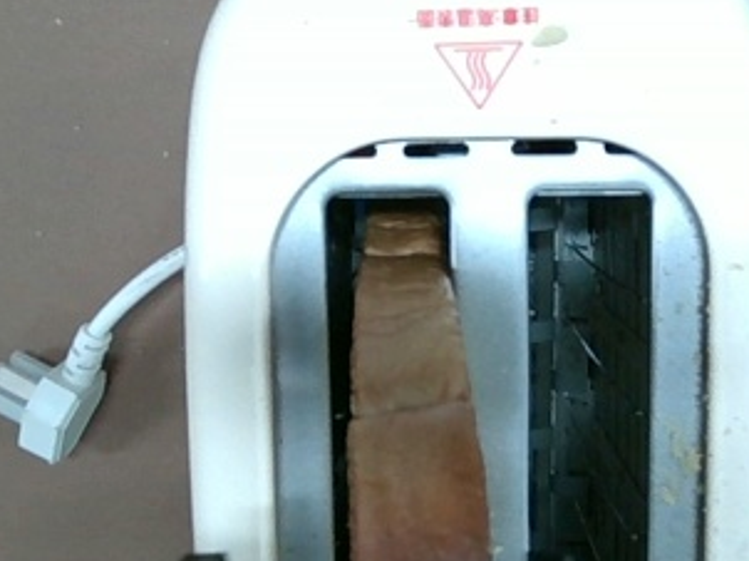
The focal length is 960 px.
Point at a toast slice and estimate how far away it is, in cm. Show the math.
Position in the image: (420, 505)
Edge pixels: (348, 520), (487, 517)
Apparent size = √((487 - 348)² + (520 - 517)²) = 139 px
Physical size ≈ 1.9 cm
Distance = focal length × physical size / apparent size = 960 × 1.9 / 139 = 13.1 cm
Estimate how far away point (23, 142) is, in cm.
35.4
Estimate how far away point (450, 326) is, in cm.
16.7
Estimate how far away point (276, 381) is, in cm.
19.9
